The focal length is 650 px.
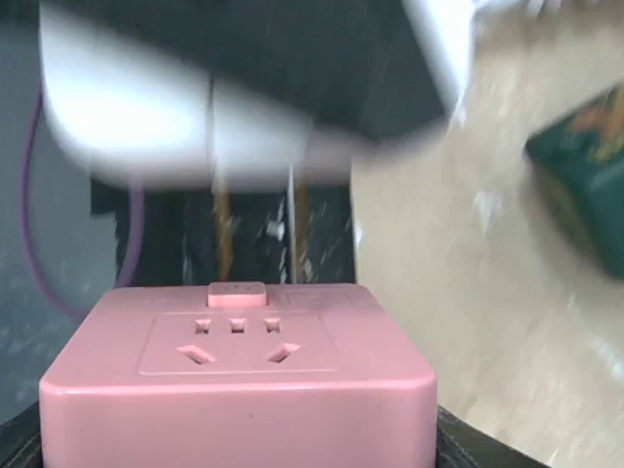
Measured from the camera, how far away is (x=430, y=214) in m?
0.350

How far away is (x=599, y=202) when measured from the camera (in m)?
0.262

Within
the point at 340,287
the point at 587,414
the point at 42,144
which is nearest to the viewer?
the point at 340,287

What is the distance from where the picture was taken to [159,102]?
98 mm

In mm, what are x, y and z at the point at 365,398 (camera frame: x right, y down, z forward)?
(7, 23, 91)

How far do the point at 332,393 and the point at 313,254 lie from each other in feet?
0.975

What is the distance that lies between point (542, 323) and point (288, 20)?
273 millimetres

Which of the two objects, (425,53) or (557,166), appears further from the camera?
(557,166)

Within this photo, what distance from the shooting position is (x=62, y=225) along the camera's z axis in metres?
0.411

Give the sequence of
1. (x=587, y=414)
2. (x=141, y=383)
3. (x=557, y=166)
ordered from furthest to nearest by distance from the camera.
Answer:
1. (x=587, y=414)
2. (x=557, y=166)
3. (x=141, y=383)

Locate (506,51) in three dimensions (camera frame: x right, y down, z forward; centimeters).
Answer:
(10.0, -9.4, 35.4)

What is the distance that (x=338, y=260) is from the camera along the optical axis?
0.382 meters

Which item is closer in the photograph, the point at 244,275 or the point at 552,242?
the point at 552,242

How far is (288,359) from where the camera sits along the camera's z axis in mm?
98

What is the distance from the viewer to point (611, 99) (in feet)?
0.950

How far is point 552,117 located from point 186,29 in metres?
0.291

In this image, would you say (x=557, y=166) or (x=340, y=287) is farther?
(x=557, y=166)

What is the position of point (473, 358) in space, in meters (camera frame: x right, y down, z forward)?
(0.080, 0.063, 0.332)

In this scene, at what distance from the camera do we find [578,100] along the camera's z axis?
0.340 meters

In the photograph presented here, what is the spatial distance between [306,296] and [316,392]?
0.135 feet

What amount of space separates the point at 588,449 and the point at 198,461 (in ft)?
0.902

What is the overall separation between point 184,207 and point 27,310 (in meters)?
0.128

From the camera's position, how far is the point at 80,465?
88mm
